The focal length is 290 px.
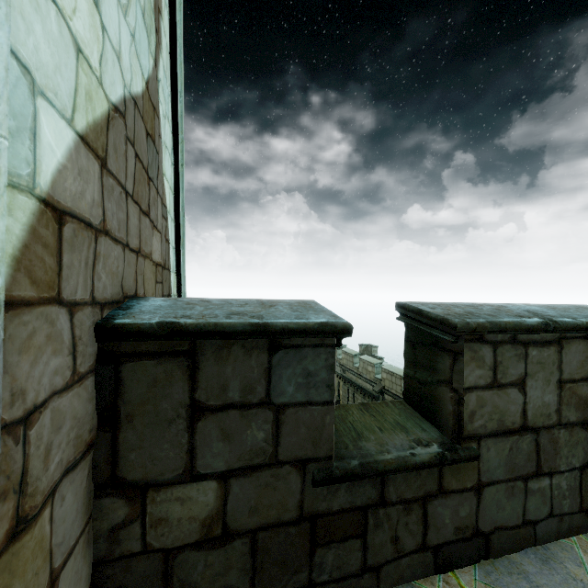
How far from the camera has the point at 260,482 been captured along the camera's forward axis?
1.58 m

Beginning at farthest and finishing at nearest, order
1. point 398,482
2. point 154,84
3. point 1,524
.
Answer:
point 154,84 > point 398,482 > point 1,524

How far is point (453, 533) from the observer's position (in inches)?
75.8

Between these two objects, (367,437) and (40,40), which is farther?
(367,437)

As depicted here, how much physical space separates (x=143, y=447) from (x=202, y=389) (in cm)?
38

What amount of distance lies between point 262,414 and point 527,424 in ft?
6.35

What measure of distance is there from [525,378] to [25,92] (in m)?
2.94

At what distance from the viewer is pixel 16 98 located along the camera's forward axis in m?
0.78

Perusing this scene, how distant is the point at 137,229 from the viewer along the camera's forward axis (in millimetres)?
2055

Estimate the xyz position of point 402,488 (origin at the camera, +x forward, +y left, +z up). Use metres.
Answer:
(1.82, -0.67, -1.20)

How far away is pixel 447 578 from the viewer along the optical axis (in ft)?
6.13

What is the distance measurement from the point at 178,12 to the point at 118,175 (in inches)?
117

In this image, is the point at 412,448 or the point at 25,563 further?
the point at 412,448

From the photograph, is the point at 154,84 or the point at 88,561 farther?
the point at 154,84

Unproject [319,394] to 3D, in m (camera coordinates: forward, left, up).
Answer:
(1.67, -0.14, -0.57)

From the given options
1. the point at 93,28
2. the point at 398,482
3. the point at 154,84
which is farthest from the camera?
the point at 154,84

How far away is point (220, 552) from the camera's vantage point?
153 cm

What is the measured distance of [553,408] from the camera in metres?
2.16

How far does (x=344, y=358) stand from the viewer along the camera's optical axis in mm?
23969

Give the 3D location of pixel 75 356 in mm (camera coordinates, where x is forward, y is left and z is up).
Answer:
(1155, 857, -244)

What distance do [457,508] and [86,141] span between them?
115 inches

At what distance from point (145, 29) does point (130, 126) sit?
0.95 metres

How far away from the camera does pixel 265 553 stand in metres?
1.58
